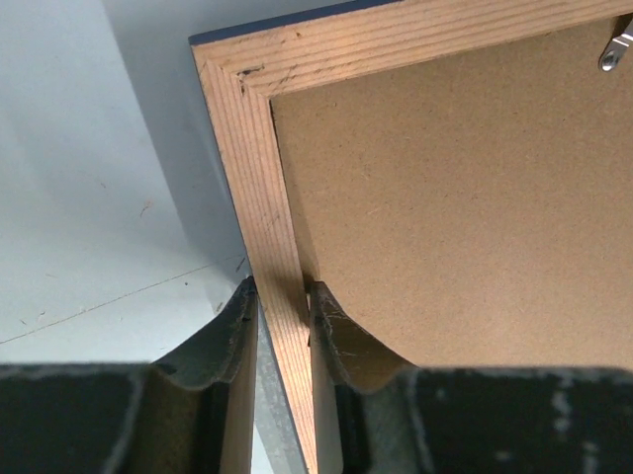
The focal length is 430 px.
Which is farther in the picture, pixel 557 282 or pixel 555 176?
pixel 557 282

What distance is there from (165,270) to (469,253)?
0.115 meters

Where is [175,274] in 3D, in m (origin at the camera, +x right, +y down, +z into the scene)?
(-0.048, 0.013, 0.142)

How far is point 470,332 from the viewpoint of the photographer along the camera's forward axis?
0.642 ft

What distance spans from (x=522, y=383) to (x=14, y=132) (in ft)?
0.406

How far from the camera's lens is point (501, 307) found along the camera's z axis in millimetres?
194

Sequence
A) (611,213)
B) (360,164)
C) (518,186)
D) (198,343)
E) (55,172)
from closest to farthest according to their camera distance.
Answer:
(198,343)
(55,172)
(360,164)
(518,186)
(611,213)

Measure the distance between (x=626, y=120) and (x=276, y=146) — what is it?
0.435 ft

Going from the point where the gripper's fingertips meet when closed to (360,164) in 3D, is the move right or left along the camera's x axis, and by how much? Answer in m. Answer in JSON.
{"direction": "right", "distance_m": 0.024}

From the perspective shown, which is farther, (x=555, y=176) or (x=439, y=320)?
(x=439, y=320)

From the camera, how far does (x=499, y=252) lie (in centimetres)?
17.5

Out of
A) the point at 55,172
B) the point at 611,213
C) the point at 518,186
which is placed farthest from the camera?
the point at 611,213

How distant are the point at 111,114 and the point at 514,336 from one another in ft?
0.640

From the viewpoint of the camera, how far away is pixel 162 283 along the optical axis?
14.2cm

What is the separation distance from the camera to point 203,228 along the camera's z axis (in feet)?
0.446

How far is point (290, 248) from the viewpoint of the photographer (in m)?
0.133

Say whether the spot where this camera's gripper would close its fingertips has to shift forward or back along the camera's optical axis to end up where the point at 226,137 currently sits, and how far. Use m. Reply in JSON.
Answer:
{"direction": "back", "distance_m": 0.039}

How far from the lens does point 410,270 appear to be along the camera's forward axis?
6.52 inches

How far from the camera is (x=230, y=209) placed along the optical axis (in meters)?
0.135

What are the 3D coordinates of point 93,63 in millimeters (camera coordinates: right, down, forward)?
(-56, -43, 103)

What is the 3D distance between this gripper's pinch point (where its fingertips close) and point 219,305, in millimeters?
27

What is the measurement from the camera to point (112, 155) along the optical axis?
11.5 cm

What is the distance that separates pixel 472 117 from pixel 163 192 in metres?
0.100

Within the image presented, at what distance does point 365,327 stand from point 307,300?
3.9cm

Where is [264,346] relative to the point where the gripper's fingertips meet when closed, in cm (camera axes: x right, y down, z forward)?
(-1.0, 2.3, 1.4)

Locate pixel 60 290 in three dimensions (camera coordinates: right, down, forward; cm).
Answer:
(-8.2, 1.7, 13.1)

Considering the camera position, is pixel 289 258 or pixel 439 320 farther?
pixel 439 320
